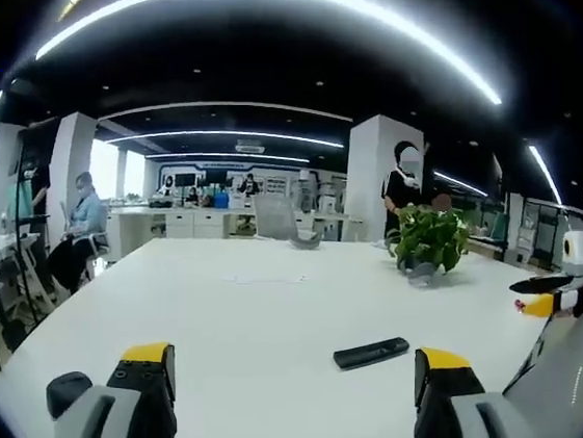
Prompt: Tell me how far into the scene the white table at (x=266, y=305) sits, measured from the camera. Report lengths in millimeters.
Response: 488

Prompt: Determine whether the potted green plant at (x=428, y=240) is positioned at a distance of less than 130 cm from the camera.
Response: yep

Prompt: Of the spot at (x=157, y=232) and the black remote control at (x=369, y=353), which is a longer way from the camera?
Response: spot at (x=157, y=232)

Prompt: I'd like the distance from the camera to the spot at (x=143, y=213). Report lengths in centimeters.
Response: 250.8

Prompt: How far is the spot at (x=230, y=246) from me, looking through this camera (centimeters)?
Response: 102.0

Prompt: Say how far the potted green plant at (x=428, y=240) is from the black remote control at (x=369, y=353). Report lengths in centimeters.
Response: 58.9

